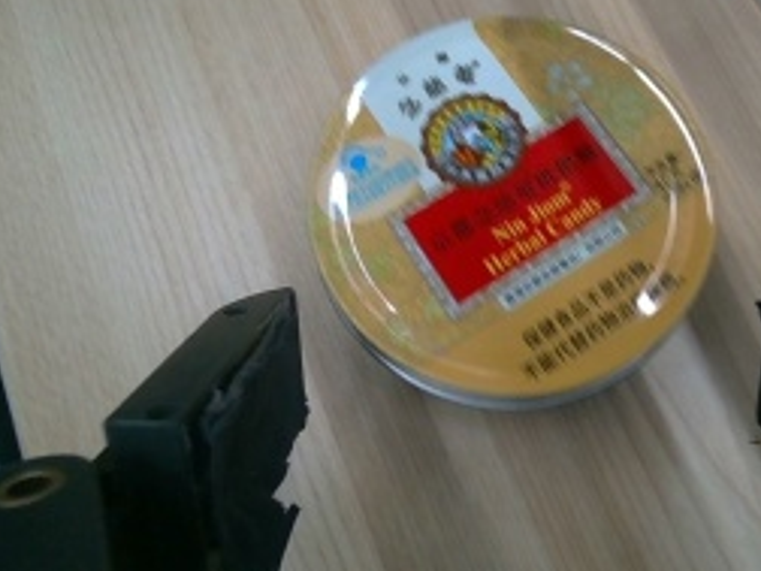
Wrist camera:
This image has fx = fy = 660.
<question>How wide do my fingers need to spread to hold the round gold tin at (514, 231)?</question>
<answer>about 6.8 centimetres</answer>
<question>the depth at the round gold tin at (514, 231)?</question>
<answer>about 10.8 centimetres</answer>
